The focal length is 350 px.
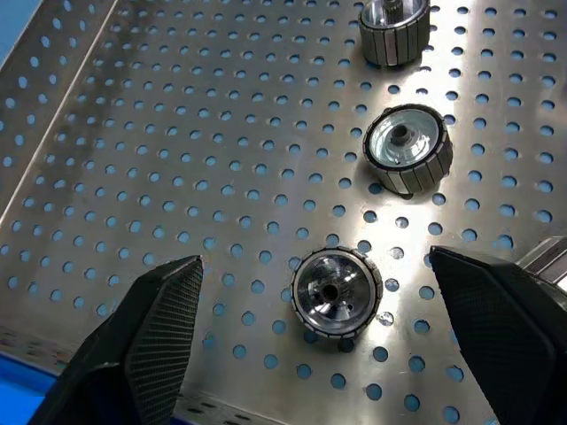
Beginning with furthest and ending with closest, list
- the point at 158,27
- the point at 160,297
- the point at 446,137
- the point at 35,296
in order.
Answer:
the point at 158,27, the point at 35,296, the point at 446,137, the point at 160,297

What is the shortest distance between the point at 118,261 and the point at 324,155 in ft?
0.446

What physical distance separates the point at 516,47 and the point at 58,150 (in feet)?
0.978

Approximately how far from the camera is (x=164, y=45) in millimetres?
255

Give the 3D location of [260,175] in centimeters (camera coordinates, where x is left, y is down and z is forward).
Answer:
(1.3, -2.3, 20.5)

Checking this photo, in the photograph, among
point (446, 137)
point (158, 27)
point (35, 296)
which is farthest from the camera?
point (158, 27)

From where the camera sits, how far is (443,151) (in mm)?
165

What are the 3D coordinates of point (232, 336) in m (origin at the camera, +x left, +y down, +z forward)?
(0.026, 0.062, 0.176)

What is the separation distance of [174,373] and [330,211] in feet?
0.413

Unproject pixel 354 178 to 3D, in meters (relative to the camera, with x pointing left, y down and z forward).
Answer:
(-0.039, -0.020, 0.193)

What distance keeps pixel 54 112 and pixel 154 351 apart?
0.817ft

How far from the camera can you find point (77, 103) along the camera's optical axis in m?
0.251

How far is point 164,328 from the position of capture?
7.6 cm

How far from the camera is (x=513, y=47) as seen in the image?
0.654 feet

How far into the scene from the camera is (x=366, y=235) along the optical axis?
7.10 inches

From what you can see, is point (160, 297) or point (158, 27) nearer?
point (160, 297)

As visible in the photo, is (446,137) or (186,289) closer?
(186,289)

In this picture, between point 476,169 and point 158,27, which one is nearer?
point 476,169

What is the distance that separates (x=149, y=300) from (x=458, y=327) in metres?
0.076

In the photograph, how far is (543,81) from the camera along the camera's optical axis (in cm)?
19.1

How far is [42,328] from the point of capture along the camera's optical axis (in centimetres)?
19.9

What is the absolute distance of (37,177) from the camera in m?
0.237

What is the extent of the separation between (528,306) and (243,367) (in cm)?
13.6
